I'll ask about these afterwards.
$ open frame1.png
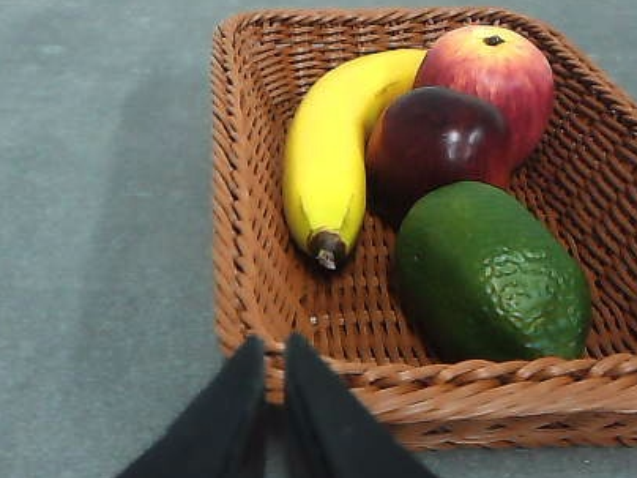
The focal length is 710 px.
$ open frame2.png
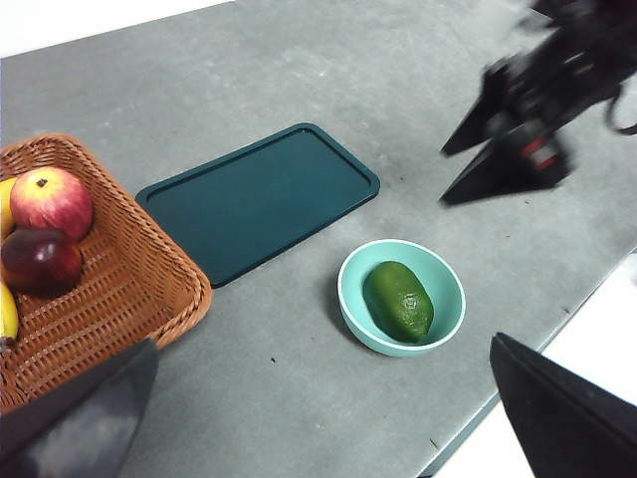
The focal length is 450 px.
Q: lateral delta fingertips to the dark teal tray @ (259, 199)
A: 3.2 inches left
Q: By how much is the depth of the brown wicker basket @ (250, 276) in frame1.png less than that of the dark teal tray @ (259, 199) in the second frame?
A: 12.5 inches
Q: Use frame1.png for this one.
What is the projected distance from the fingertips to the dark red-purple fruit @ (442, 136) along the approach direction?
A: 7.1 inches
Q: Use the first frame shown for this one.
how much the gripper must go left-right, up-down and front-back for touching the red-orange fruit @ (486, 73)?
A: 3.8 inches right / 0.1 inches up / 8.9 inches forward
